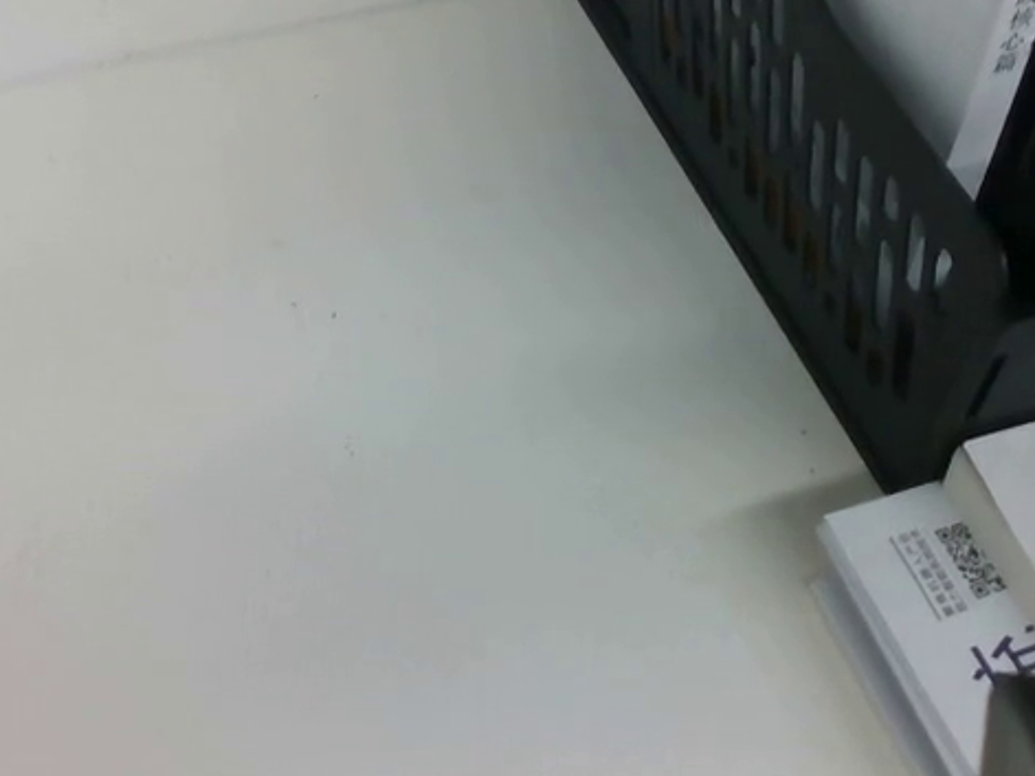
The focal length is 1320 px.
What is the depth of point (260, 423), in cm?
38.8
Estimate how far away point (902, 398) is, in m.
0.354
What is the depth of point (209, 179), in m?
0.445
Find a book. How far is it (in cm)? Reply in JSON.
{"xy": [928, 621], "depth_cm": 33.2}
